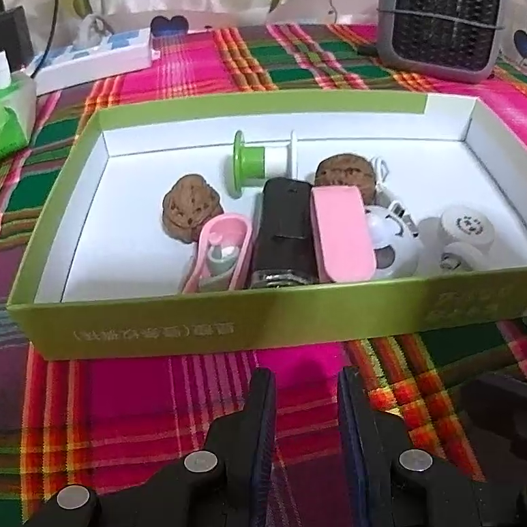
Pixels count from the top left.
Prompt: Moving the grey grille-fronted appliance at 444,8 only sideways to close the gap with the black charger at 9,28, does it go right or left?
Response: left

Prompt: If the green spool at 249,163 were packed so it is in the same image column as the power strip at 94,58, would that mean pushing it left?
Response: yes

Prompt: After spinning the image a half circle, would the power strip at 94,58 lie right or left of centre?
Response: right

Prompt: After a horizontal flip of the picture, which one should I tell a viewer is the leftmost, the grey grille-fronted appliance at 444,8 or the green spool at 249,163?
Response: the grey grille-fronted appliance

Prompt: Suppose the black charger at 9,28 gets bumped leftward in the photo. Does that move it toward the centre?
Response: no

